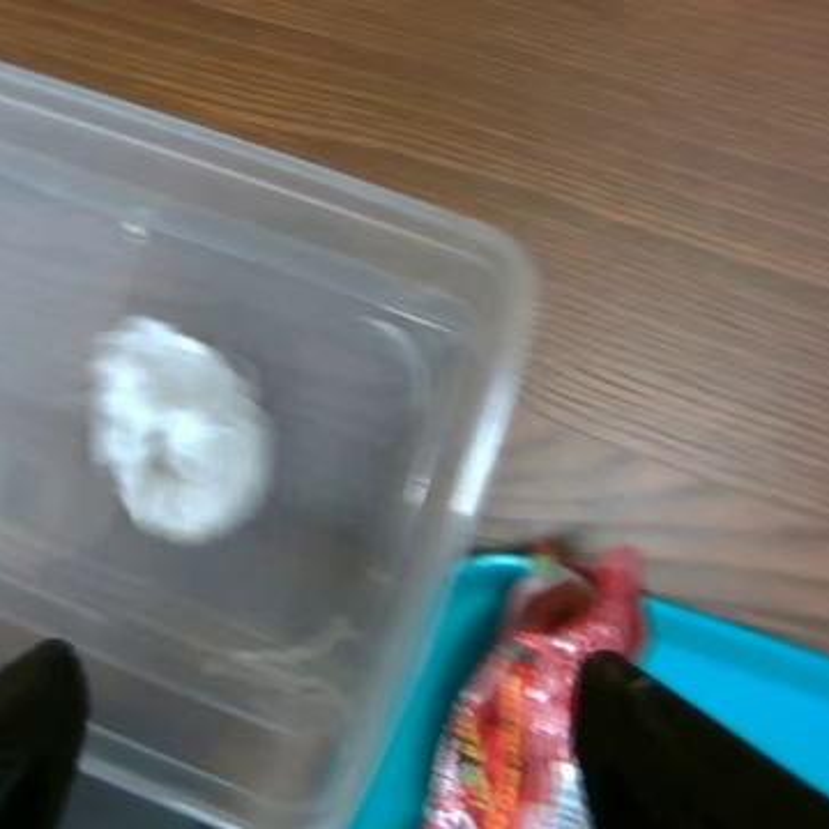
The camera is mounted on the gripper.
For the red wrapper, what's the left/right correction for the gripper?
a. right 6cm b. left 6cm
a
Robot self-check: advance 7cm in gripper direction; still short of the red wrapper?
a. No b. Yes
b
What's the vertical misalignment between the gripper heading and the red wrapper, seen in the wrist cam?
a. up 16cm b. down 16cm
b
